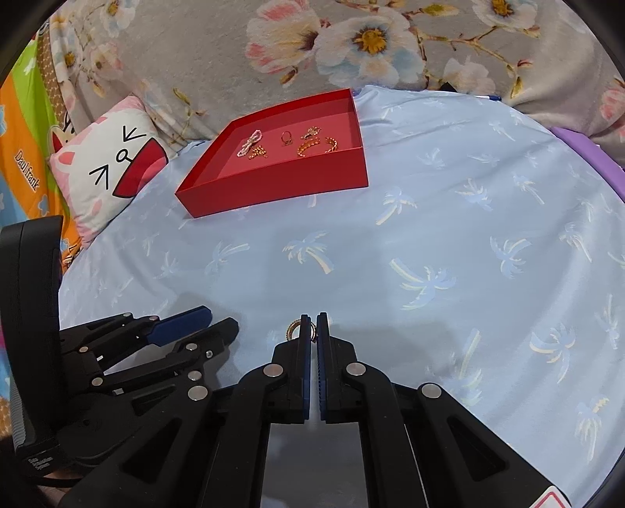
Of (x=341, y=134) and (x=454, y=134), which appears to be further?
(x=341, y=134)

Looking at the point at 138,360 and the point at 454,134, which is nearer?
the point at 138,360

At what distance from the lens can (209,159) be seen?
34.1 centimetres

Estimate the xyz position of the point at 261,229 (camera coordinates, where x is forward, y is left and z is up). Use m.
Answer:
(0.244, 0.054, 0.035)

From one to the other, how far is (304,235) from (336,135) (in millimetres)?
211

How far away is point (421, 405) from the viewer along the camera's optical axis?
6.1 cm

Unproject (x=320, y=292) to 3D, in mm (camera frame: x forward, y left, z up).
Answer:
(175, -4, -21)

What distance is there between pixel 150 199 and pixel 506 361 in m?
0.61

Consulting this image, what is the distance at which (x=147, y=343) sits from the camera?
0.13m

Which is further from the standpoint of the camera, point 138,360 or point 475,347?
point 138,360

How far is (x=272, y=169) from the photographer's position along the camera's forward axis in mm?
236

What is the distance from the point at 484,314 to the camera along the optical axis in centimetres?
12.7

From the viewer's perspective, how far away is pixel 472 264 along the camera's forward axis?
153mm

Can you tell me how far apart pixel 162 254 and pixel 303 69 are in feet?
1.51

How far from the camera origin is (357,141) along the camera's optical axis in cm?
30.7

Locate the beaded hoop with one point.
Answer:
(293,328)

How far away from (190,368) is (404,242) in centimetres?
17.3

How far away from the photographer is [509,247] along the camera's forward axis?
151 mm
